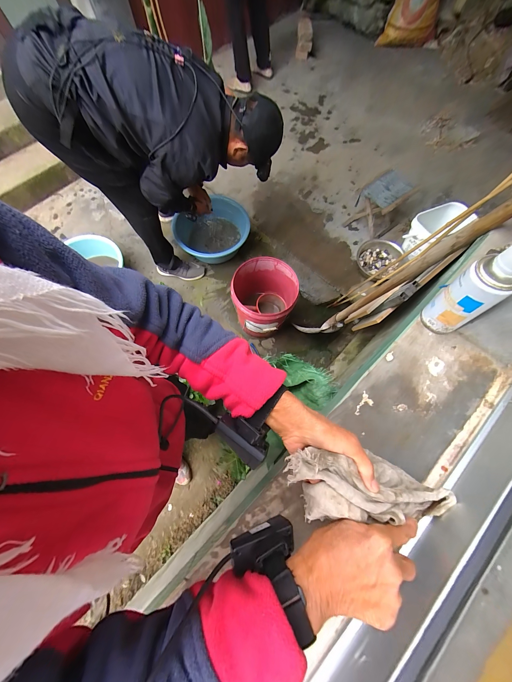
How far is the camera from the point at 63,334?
130 millimetres

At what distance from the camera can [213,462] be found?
118.5cm

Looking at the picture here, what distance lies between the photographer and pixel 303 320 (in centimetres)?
141.6

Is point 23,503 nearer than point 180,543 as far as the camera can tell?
Yes

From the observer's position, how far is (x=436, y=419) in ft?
1.202

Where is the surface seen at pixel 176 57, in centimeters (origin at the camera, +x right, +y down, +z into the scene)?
(-20.1, -72.1, 61.2)

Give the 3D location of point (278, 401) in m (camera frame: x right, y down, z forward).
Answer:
(0.027, 0.072, 0.287)

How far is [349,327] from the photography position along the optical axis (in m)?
1.369

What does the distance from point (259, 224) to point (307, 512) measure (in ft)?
5.360

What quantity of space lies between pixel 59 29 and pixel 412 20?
126.1cm

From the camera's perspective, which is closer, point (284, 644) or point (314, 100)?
point (284, 644)

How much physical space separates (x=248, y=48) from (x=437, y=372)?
65.60 inches

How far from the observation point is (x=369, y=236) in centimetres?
140.3

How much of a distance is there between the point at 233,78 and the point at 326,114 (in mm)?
542

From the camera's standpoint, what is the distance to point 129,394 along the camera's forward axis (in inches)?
10.31

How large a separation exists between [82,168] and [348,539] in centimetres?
116.0

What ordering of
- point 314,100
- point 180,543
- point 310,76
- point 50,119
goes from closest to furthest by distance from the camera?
point 50,119
point 180,543
point 310,76
point 314,100

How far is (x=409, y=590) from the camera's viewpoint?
27.5 centimetres

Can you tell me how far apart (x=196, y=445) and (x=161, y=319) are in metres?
1.097

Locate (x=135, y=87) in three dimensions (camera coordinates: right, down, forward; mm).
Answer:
(-308, -649, 618)

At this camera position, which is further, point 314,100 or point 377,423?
point 314,100

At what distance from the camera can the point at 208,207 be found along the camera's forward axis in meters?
1.123

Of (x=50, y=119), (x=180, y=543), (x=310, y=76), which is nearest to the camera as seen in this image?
(x=50, y=119)
